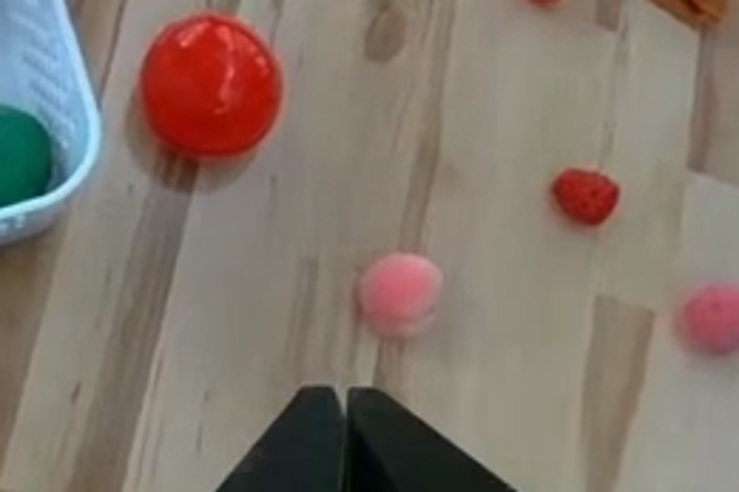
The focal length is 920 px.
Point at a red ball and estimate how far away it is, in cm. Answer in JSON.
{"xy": [214, 83], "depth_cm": 34.0}
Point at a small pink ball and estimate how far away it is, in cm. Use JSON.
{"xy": [402, 280], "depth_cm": 36.0}
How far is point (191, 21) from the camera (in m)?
0.349
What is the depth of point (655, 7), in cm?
44.2
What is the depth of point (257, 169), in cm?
37.9
